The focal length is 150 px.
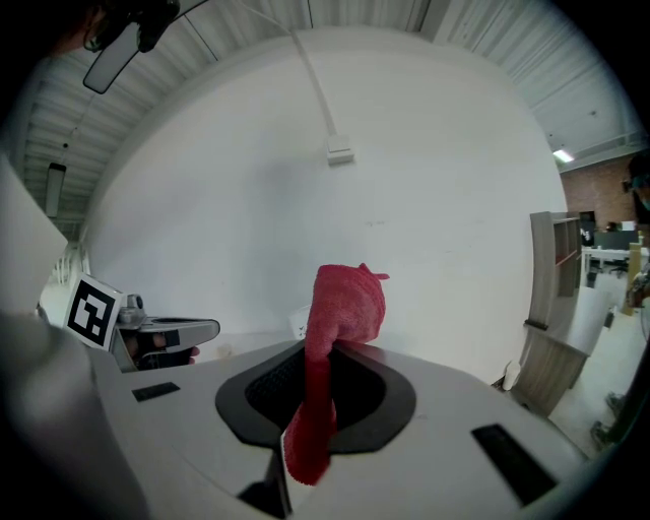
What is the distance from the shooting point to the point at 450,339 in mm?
462

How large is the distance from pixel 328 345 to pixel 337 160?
1.661 ft

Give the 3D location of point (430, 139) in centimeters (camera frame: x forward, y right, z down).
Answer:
(41.0, 39.0, -45.5)

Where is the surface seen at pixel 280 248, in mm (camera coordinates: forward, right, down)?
(485, -142, -46)

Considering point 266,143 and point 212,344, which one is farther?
point 212,344

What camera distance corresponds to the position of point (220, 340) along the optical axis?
0.531m

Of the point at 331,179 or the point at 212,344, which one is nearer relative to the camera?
the point at 331,179

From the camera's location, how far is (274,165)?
462 millimetres

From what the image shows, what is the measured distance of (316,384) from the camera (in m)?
0.084

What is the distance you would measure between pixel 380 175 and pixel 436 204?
21.5cm

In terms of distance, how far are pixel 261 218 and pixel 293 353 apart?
0.490 meters

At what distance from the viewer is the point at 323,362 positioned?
3.27 inches

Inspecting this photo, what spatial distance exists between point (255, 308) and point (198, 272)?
11.34 inches

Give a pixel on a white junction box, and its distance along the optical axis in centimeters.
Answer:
[339,155], 40.7 centimeters

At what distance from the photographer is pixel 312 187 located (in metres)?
0.461

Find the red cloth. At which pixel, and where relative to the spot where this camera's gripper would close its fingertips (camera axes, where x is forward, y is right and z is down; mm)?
[346,299], offset (-1, 23, -27)

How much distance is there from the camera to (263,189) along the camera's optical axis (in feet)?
1.549

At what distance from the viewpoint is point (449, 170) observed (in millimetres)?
415
